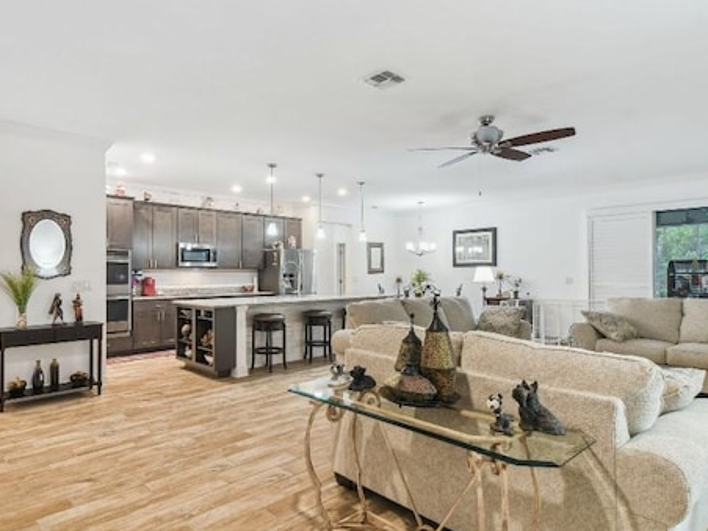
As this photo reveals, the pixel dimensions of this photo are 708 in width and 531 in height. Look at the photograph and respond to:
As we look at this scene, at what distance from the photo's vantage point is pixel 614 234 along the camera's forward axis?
8.20 m

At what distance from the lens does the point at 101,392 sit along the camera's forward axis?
4817mm

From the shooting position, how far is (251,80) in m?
3.53

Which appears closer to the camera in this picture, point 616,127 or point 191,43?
point 191,43

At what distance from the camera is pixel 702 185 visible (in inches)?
290

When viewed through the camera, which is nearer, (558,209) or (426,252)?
(558,209)

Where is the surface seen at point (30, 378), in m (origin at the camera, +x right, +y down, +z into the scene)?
(-3.29, 1.15, 4.58)

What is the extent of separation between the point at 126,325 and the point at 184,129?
11.6ft

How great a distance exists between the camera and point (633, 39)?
3.04 m

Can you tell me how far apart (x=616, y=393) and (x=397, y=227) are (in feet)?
31.8

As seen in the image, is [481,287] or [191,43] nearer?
[191,43]

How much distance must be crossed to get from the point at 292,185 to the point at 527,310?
4955mm

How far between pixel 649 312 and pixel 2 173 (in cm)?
735

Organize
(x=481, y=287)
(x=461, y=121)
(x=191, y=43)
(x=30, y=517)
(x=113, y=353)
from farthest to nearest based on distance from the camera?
(x=481, y=287) > (x=113, y=353) > (x=461, y=121) > (x=191, y=43) > (x=30, y=517)

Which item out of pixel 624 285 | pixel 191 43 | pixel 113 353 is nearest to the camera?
pixel 191 43

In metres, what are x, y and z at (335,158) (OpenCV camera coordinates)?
(-0.24, -1.36, 5.99)

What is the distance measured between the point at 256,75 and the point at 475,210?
743 centimetres

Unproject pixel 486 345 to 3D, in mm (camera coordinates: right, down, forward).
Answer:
(617, 376, 2248)

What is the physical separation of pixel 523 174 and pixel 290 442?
18.0 ft

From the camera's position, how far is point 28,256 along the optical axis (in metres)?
4.51

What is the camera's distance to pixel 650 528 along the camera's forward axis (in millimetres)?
1689

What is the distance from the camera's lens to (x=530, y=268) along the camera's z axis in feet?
30.4

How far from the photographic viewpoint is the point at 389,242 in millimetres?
11382
